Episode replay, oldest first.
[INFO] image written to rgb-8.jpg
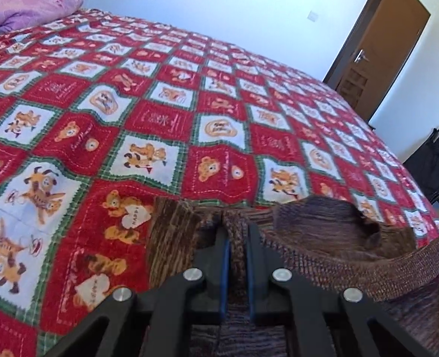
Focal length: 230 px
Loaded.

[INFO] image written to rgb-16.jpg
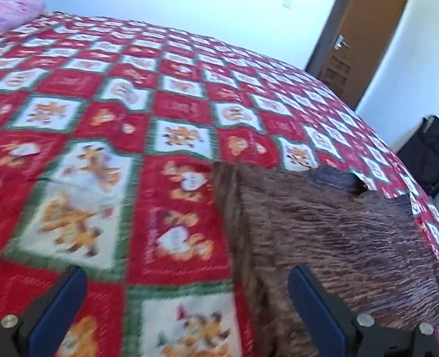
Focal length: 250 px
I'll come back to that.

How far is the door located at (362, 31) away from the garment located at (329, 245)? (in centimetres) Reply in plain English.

In the real scene, the door located at (362, 31) and the garment located at (329, 245) are separated by 257.5 cm, point to point.

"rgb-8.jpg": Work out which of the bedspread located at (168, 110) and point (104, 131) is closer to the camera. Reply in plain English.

When the bedspread located at (168, 110) and point (104, 131) are compared by distance to the camera, the closer is point (104, 131).

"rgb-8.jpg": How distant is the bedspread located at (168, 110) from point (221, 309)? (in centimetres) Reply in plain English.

The 3D distance between point (221, 309) and the bedspread located at (168, 110) comes to 33.3 cm.

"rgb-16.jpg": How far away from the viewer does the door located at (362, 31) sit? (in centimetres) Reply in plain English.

The distance from the camera to the door located at (362, 31) is 185.5 cm.

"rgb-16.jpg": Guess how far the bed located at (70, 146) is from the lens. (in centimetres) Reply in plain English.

Measured from the camera, the bed located at (70, 146) is 23.0 cm away.

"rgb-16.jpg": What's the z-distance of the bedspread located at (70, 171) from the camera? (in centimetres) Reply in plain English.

The range from the camera to the bedspread located at (70, 171) is 20.4 cm.

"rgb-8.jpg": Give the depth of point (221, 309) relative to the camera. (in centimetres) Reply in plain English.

From the look of it, point (221, 309) is 6.6 cm from the camera.

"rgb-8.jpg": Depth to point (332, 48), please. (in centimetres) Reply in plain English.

Seen from the camera, point (332, 48) lies at a depth of 179.1 cm.

